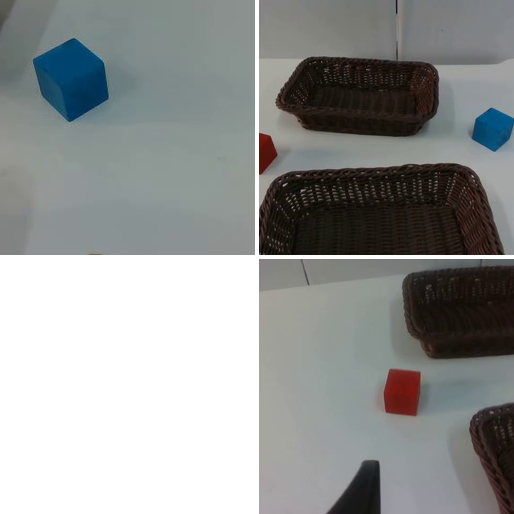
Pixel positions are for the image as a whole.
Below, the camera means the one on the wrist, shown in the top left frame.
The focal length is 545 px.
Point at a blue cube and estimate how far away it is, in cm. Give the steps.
Position in the image: (71, 78)
Edges: (55, 48), (91, 110)
Size in pixels = sqrt((91 - 55)**2 + (110 - 48)**2) = 72 px
True size ~ 6.8 cm
Distance from the camera = focal length * true size / size in pixels = 545 * 6.8 / 72 = 51.5 cm
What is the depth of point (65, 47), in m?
0.52
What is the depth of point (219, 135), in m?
0.51
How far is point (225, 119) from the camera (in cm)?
51.7
